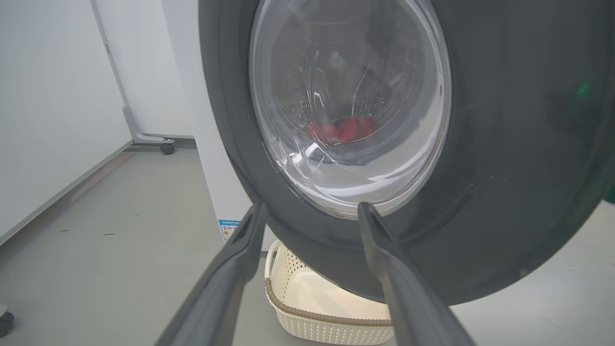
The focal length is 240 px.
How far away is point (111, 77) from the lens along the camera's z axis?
88.6 centimetres

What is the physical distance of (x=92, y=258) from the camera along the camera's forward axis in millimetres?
594

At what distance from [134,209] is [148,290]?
1.157ft

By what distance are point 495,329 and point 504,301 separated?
0.089m

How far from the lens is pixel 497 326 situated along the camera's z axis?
1.573ft

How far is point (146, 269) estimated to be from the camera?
0.575 m

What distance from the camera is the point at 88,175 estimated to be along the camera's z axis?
82.4cm

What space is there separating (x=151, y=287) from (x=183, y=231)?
0.182 meters

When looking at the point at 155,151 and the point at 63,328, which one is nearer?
the point at 63,328

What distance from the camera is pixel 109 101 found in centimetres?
89.4

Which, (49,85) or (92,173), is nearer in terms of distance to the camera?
(49,85)

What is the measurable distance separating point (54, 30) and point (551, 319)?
1525 mm

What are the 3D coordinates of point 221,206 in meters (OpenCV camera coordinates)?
(-0.196, 0.085, 0.526)

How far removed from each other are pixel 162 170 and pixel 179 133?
0.186 m

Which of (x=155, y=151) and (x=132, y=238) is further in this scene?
(x=155, y=151)

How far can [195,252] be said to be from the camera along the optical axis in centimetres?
62.8

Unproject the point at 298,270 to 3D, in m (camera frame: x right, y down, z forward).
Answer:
(-0.024, 0.242, 0.558)

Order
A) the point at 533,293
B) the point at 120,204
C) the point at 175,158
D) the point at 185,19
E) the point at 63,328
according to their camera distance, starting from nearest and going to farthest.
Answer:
the point at 185,19
the point at 63,328
the point at 533,293
the point at 120,204
the point at 175,158

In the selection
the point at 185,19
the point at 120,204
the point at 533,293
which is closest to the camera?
the point at 185,19

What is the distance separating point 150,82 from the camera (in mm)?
930

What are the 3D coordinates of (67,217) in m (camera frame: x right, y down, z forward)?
(-0.779, 0.157, 0.718)

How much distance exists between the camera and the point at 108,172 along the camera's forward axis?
95.5 centimetres

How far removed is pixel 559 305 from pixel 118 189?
1381 millimetres
